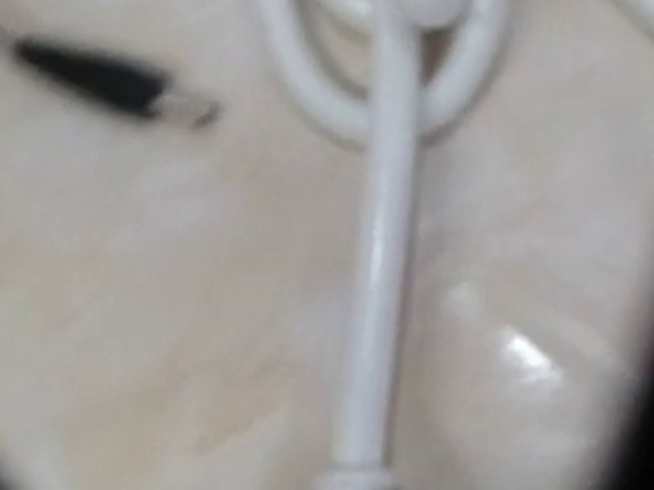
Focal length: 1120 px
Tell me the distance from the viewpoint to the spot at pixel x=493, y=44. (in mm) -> 162 mm
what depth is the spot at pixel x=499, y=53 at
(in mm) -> 162 mm
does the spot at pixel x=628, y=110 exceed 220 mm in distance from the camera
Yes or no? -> no
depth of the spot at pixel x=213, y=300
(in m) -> 0.16 m
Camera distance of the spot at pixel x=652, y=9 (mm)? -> 159 mm
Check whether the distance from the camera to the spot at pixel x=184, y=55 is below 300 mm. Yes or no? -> yes
